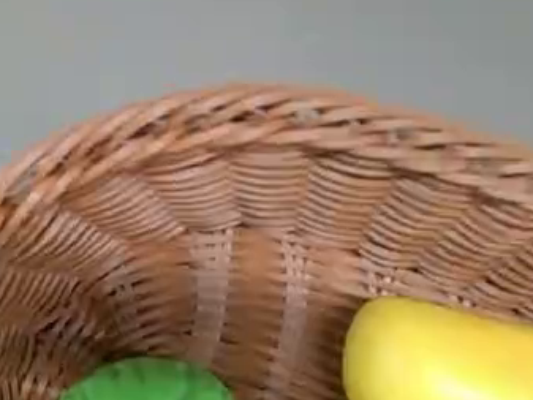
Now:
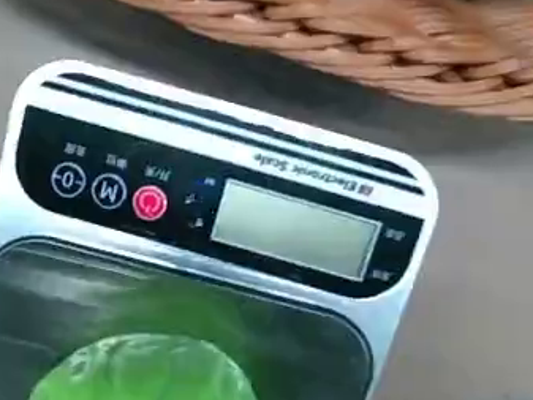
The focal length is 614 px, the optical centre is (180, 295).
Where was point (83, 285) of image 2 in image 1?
out of view
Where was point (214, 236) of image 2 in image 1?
out of view
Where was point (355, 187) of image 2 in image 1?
out of view
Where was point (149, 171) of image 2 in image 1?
out of view
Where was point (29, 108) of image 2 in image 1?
out of view
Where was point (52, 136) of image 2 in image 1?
out of view
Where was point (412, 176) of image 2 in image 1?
out of view
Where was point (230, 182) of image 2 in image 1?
out of view
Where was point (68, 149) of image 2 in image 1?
out of view
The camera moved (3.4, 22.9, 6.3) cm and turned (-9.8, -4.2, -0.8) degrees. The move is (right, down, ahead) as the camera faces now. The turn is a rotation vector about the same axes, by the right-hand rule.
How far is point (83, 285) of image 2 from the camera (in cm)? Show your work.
In image 1: out of view, so can't triangulate
Depth by eye ~ 21.1 cm
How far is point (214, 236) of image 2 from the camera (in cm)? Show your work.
In image 1: out of view, so can't triangulate
Depth by eye ~ 21.0 cm
